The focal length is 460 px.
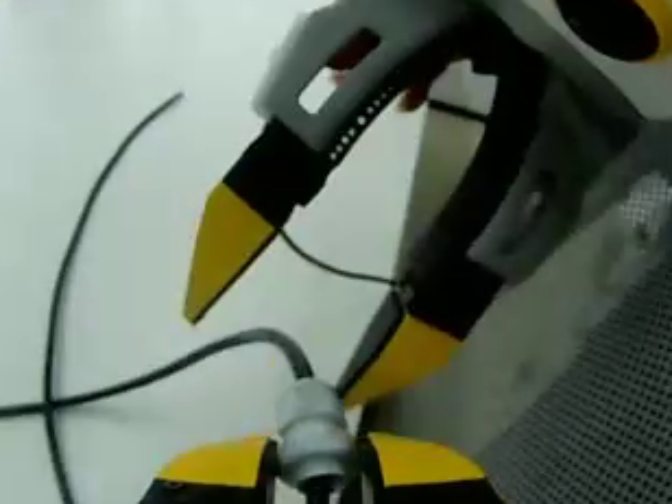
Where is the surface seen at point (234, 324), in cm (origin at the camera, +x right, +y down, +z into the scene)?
(-6.9, 5.0, 30.9)

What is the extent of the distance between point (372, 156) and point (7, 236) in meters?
0.37

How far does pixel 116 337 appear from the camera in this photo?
0.930 feet

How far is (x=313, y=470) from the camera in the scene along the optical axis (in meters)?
0.11

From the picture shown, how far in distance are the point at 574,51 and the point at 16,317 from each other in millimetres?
354

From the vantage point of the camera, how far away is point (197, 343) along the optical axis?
29.3 cm

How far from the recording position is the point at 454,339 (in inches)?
5.47

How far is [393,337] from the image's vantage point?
138 mm

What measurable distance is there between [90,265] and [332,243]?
0.20m

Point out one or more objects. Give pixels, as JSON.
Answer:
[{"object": "cable gland", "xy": [310, 426]}]

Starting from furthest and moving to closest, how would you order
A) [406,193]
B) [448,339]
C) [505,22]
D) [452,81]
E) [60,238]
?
1. [452,81]
2. [406,193]
3. [60,238]
4. [448,339]
5. [505,22]

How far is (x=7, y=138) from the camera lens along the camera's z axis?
0.42 meters

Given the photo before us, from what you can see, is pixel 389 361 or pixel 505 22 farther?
pixel 389 361

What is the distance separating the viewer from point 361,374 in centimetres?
14.6

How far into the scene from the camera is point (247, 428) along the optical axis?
0.839ft

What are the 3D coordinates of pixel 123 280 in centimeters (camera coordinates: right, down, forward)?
(-15.8, 2.2, 31.8)

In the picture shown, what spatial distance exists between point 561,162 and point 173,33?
767 mm

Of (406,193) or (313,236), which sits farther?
(406,193)
